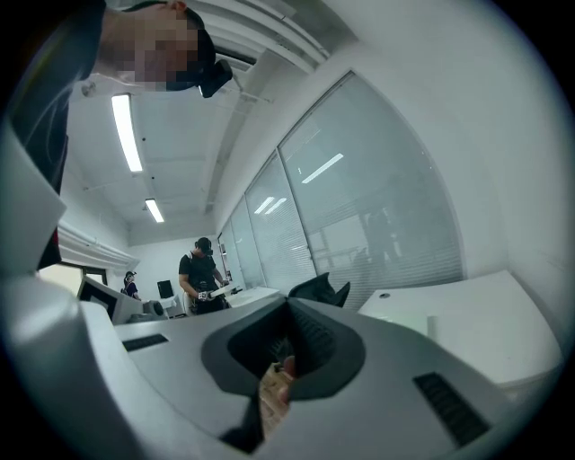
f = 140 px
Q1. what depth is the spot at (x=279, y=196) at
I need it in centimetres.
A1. 148.3cm

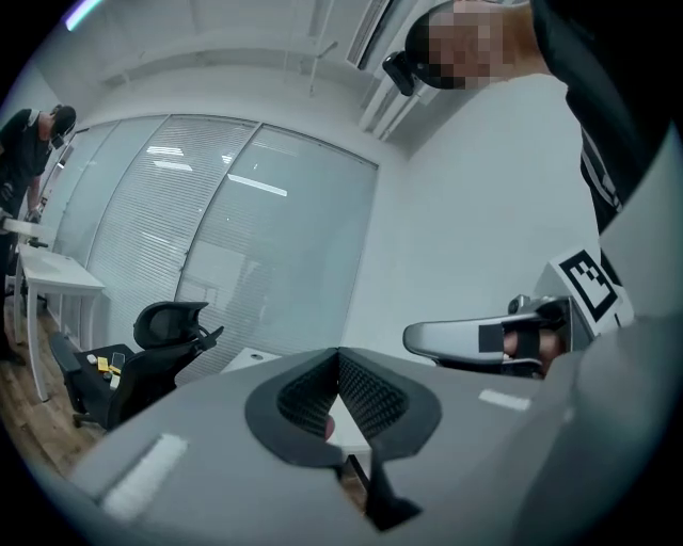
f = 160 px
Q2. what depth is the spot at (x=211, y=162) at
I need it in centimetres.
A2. 83.8cm

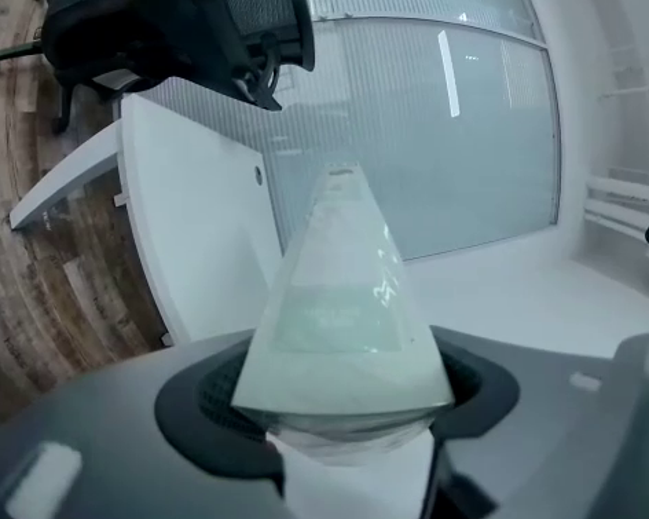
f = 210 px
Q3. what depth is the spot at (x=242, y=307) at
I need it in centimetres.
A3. 45.6cm

